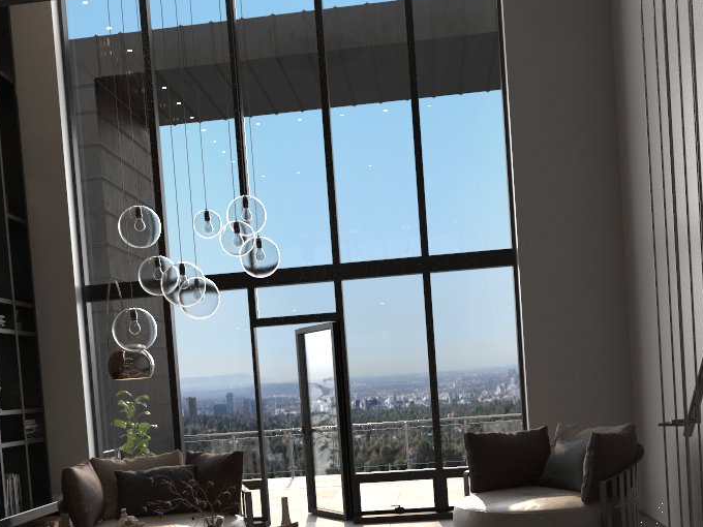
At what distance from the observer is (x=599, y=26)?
8.77 metres

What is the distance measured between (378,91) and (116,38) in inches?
105

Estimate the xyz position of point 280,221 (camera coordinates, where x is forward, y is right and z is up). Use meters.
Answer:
(9.10, -0.70, 0.40)

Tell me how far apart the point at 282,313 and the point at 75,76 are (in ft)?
10.3

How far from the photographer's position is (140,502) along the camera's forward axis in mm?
6904

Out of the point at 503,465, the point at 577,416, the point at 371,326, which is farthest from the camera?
the point at 371,326

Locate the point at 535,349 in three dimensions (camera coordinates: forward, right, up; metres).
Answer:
(8.45, 1.71, -0.80)

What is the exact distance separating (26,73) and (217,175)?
2.08m

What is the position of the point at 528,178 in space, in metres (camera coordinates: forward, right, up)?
(8.66, 1.63, 0.76)

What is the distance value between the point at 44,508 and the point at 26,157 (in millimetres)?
3482

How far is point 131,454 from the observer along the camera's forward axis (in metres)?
8.95

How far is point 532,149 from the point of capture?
8681mm

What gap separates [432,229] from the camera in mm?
8945

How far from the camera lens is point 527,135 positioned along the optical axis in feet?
28.6

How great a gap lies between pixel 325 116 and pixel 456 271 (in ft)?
6.39

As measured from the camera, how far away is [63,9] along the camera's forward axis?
9.50 m

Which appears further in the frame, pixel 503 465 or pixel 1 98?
pixel 1 98

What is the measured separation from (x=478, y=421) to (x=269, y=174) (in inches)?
125

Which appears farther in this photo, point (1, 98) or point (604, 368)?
point (1, 98)

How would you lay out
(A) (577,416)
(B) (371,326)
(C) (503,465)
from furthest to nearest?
(B) (371,326) > (A) (577,416) > (C) (503,465)

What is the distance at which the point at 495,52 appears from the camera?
359 inches

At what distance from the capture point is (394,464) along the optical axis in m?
8.70
